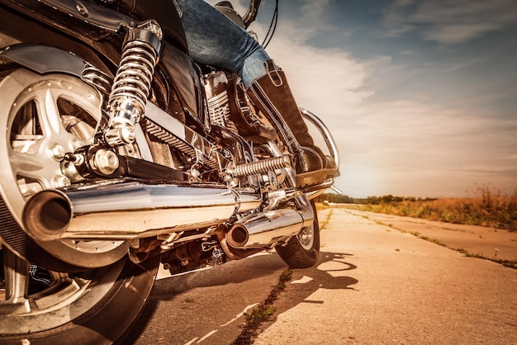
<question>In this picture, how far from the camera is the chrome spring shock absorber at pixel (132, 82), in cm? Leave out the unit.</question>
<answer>87</answer>
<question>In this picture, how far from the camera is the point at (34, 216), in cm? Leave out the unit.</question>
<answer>59</answer>
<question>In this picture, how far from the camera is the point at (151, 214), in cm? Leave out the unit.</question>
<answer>75</answer>
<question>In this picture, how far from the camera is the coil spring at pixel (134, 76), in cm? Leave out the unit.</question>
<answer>88</answer>
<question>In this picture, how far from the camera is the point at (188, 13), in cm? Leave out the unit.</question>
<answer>131</answer>
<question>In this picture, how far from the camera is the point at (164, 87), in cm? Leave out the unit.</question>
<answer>108</answer>
